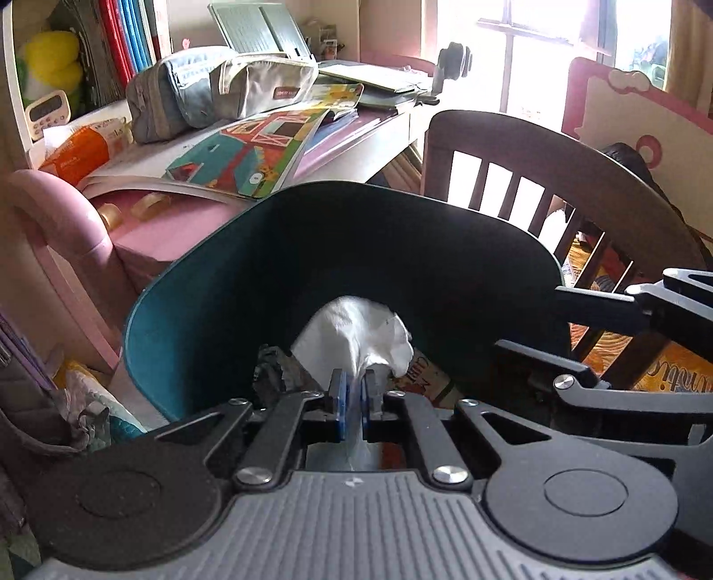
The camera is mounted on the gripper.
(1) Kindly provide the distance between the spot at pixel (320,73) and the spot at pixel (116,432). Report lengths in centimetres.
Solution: 76.5
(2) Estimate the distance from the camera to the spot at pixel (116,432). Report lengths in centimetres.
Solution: 44.1
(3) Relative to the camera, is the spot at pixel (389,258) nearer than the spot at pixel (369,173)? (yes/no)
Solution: Yes.
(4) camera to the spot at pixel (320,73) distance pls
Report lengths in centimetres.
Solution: 53.5
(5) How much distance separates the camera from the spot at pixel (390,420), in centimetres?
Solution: 9.6
